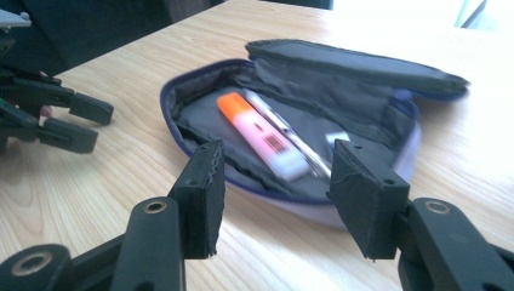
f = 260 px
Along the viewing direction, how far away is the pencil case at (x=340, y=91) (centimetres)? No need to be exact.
around 24 centimetres
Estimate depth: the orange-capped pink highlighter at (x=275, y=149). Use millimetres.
around 199 millimetres
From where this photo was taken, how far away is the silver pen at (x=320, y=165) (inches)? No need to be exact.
around 8 inches
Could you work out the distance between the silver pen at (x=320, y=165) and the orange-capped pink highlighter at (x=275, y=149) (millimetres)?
around 36 millimetres
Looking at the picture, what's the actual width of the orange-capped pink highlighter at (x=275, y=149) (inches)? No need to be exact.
around 1 inch
